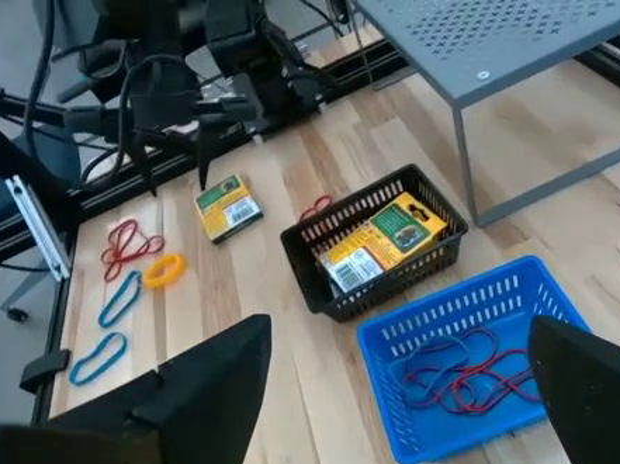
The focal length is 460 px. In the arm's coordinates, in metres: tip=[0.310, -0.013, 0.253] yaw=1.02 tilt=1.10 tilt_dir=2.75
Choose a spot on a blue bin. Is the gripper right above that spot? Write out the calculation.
Blue bin: at (471, 367)
Spot straight below the gripper: below the picture
Offset right in the picture ≈ 0.004 m
Offset up in the picture ≈ 0.115 m
Picture right, in the arm's axes = (cos(yaw), sin(yaw)) = (cos(1.02), sin(1.02)) = (0.523, 0.852)
Picture up, in the arm's axes = (-sin(yaw), cos(yaw)) = (-0.852, 0.523)
Move = offset right * picture right + offset up * picture up = 0.004 * (0.523, 0.852) + 0.115 * (-0.852, 0.523) = (-0.096, 0.064) m
New position = tip + move = (0.310, -0.013) + (-0.096, 0.064) = (0.214, 0.051) m
Length of the move = sqrt((-0.096)^2 + 0.064^2) = 0.115 m
Lined up (within 0.02 m)? 0.115 >= 0.02, so no
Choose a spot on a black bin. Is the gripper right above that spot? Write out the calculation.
Black bin: at (371, 241)
Spot straight below the gripper: below the picture
Offset right in the picture ≈ -0.068 m
Offset up in the picture ≈ 0.245 m
Picture right, in the arm's axes = (cos(yaw), sin(yaw)) = (cos(1.02), sin(1.02)) = (0.523, 0.852)
Picture up, in the arm's axes = (-sin(yaw), cos(yaw)) = (-0.852, 0.523)
Move = offset right * picture right + offset up * picture up = -0.068 * (0.523, 0.852) + 0.245 * (-0.852, 0.523) = (-0.244, 0.070) m
New position = tip + move = (0.310, -0.013) + (-0.244, 0.070) = (0.066, 0.057) m
Length of the move = sqrt((-0.244)^2 + 0.070^2) = 0.254 m
Lined up (within 0.02 m)? 0.254 >= 0.02, so no
